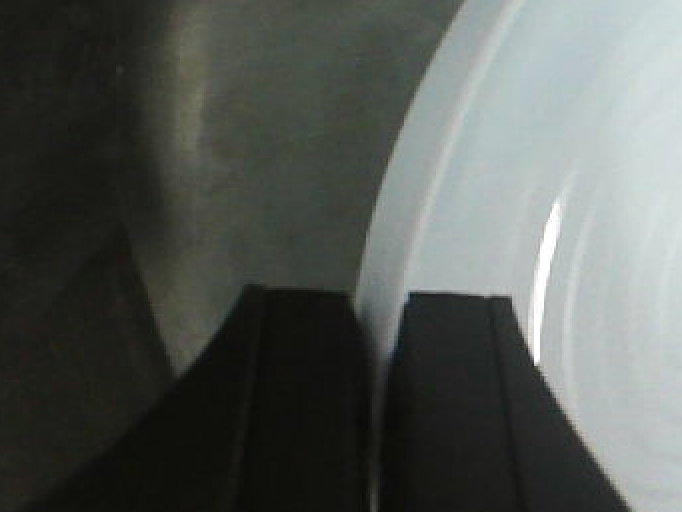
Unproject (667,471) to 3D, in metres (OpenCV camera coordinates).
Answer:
(0.052, 0.034, 0.162)

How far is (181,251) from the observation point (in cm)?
17.0

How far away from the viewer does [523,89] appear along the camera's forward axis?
0.123m

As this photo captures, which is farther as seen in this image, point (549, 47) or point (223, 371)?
point (549, 47)

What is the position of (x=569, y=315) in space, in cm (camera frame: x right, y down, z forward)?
(3.3, 0.8, 14.5)

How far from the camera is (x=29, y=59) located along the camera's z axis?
15.2cm

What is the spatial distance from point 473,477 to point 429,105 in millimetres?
45

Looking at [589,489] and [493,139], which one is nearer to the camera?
[589,489]

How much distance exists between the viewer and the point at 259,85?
0.170m

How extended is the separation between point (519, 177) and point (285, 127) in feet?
0.186

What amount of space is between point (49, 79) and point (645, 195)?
0.308 ft

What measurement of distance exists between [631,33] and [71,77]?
8.6 centimetres

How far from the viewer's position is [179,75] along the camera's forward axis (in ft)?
0.535

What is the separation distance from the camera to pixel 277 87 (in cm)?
17.1

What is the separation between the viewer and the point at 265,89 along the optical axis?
17.1 cm

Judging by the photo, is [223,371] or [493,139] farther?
[493,139]

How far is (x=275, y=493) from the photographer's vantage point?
0.080 m

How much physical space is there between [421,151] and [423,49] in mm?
81

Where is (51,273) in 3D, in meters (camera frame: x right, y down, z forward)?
(-0.047, 0.003, 0.161)

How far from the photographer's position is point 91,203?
16.2 cm

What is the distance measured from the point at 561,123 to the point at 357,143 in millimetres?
57

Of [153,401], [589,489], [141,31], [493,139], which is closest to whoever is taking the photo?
[589,489]

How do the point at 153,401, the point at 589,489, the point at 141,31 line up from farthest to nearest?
the point at 153,401
the point at 141,31
the point at 589,489
